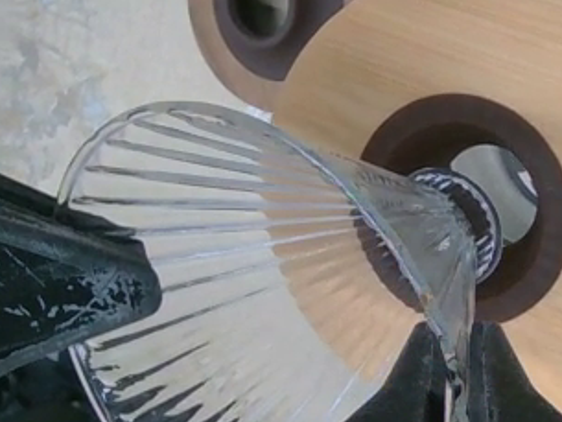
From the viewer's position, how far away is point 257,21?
37.6 centimetres

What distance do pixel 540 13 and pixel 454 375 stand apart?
0.330 feet

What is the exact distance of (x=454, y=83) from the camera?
0.637 ft

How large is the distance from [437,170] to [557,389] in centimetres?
6.5

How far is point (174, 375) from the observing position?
0.18 m

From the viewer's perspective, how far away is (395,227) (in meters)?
0.15

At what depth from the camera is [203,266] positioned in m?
0.18

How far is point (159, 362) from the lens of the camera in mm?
183

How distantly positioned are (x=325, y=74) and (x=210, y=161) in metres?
0.06

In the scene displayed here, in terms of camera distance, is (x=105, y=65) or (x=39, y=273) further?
(x=105, y=65)

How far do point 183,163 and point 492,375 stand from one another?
85mm

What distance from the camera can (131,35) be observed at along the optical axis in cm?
44.3

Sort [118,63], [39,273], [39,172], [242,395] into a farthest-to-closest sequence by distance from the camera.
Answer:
[39,172], [118,63], [242,395], [39,273]

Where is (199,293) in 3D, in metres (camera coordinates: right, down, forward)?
(-0.017, 0.019, 0.185)

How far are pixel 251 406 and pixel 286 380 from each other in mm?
10

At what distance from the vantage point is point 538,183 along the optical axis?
0.19m

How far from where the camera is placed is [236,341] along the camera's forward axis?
190 mm

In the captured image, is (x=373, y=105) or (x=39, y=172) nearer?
(x=373, y=105)

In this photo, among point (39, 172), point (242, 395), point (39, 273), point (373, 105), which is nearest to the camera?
point (39, 273)

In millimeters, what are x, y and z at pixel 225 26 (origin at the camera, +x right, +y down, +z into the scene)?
(-23, -84, 385)

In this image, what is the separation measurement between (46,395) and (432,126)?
393mm

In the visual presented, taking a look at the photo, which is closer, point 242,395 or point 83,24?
point 242,395

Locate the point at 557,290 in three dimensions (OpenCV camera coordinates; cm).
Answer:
(6.8, 1.9, 18.9)
